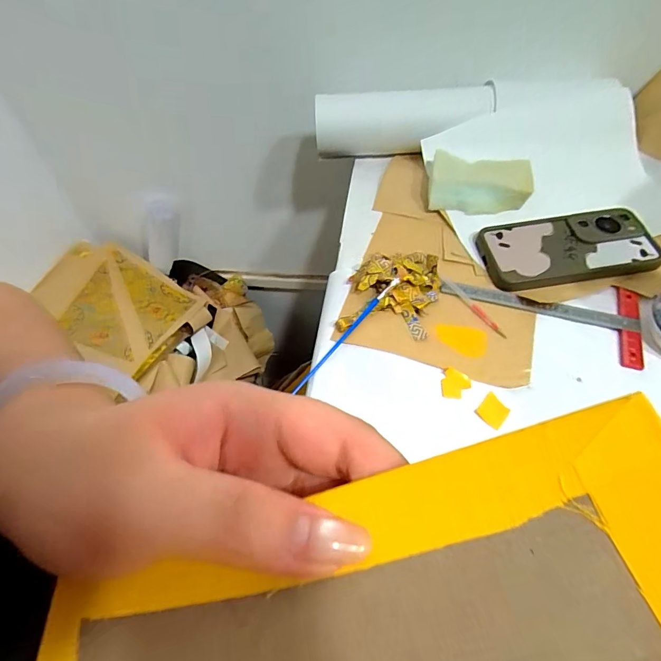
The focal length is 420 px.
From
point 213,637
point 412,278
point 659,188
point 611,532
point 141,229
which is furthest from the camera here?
point 141,229

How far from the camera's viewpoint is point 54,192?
0.631 m

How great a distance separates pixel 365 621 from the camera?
0.339ft

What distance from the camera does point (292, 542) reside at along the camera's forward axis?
108 mm

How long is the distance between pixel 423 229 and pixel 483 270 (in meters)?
0.080

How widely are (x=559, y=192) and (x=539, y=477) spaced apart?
1.573 ft

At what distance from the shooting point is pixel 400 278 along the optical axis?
394mm

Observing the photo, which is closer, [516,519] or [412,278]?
[516,519]

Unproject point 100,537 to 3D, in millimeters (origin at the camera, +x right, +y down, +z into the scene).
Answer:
(-62, 55, 113)

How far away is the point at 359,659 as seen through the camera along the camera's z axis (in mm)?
100

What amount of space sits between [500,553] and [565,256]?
0.382 meters

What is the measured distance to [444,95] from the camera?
1.635 ft

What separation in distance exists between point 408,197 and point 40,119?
0.445 meters

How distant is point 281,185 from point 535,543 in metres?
0.675

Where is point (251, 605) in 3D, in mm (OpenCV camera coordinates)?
(-22, 77, 118)

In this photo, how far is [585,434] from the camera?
3.99 inches

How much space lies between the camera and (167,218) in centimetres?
74.2

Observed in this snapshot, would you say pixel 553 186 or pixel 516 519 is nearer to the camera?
pixel 516 519

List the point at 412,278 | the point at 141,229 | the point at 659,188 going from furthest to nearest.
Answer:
the point at 141,229, the point at 659,188, the point at 412,278

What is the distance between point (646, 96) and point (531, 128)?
14.4 cm

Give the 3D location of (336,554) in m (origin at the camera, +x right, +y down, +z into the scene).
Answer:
(0.001, 0.057, 0.108)

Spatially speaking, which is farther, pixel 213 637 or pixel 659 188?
pixel 659 188

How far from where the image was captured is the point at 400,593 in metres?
0.102
